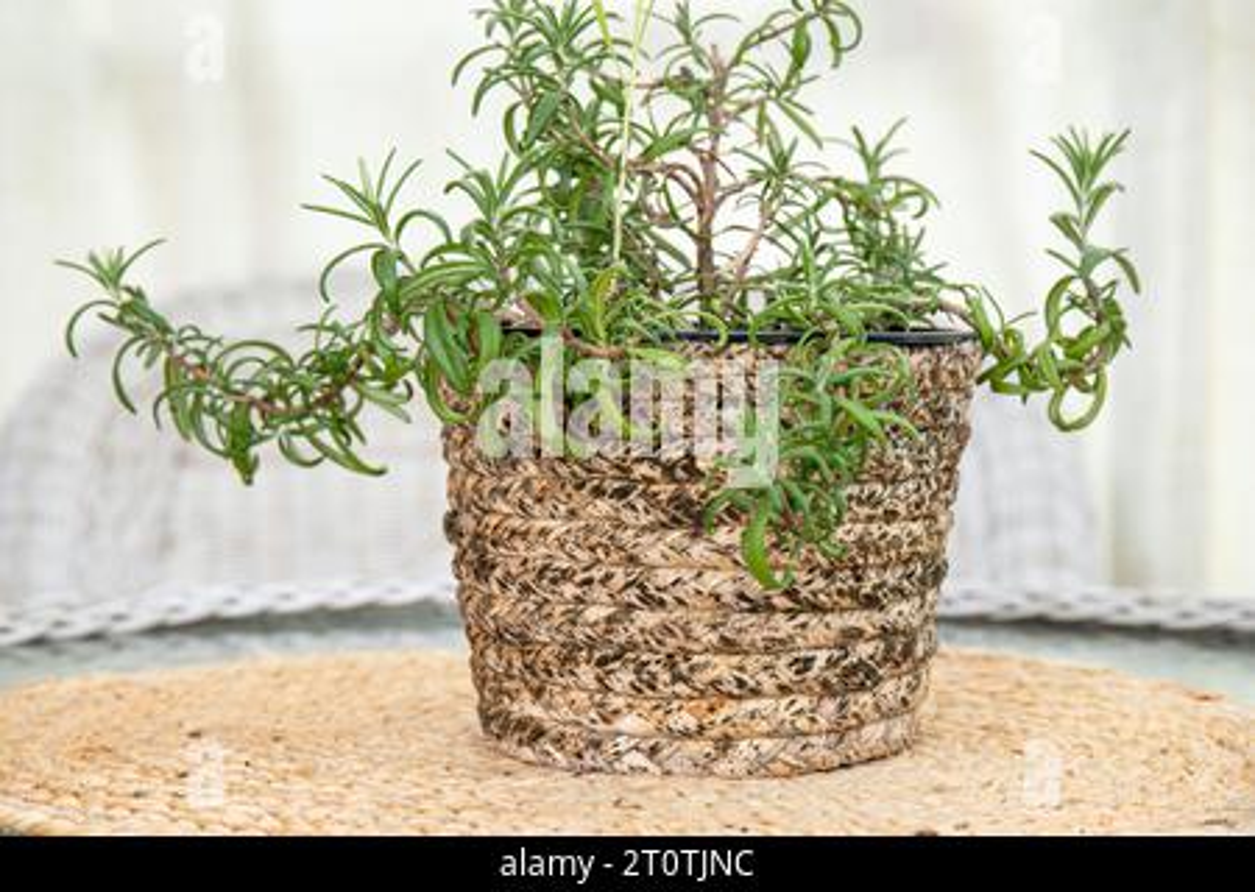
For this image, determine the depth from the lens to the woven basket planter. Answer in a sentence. The scene depth at the woven basket planter is 103.8 cm.
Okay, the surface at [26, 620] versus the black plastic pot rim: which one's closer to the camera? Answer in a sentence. The surface at [26, 620] and the black plastic pot rim differ in depth, and the closer of them is the black plastic pot rim.
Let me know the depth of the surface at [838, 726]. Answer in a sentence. The surface at [838, 726] appears at a camera distance of 106.0 cm.
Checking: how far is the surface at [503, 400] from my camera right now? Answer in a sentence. From the viewpoint of this photo, the surface at [503, 400] is 104.0 cm away.
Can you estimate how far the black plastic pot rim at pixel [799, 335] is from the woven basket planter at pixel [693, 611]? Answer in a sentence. Measured in 3D, the distance from the woven basket planter at pixel [693, 611] to the black plastic pot rim at pixel [799, 335] is 10.5 cm.
